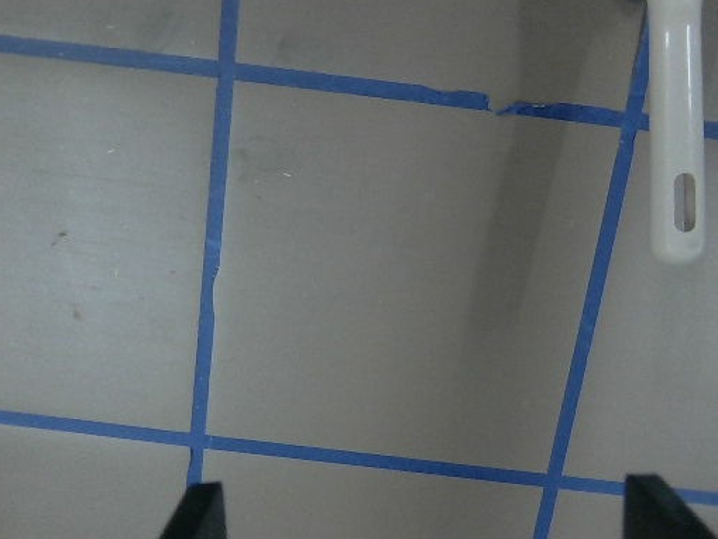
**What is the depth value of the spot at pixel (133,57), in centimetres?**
~37.9 centimetres

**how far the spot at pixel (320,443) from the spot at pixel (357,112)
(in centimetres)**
~21.6 centimetres

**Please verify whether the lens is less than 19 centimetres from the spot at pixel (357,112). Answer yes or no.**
no

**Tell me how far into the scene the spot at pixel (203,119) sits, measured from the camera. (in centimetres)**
~38.6 centimetres

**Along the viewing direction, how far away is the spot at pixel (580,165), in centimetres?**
~38.4 centimetres

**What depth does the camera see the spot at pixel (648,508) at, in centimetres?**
~13.3 centimetres

